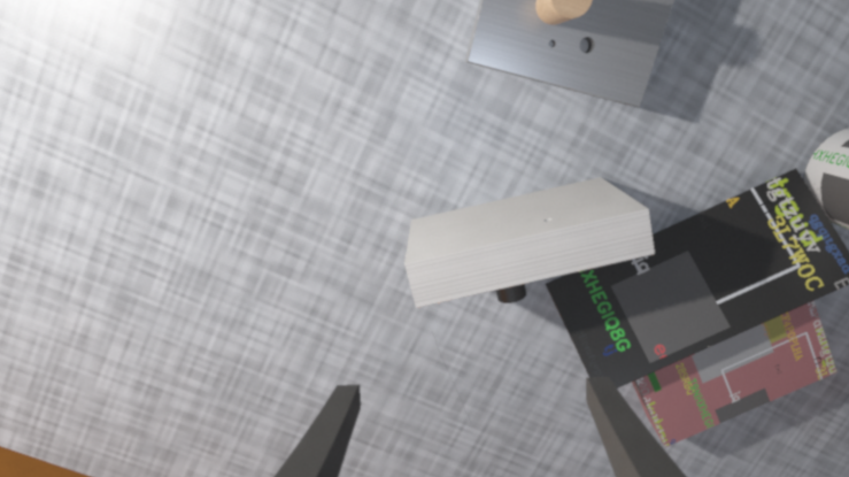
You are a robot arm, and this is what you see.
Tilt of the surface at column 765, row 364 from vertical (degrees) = 90 degrees
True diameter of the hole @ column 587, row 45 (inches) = 0.4 in
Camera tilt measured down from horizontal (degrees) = 72 degrees
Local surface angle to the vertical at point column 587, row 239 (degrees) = 90 degrees
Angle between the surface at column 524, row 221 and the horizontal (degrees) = 90 degrees
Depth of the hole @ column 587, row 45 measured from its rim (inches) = 0.5 in
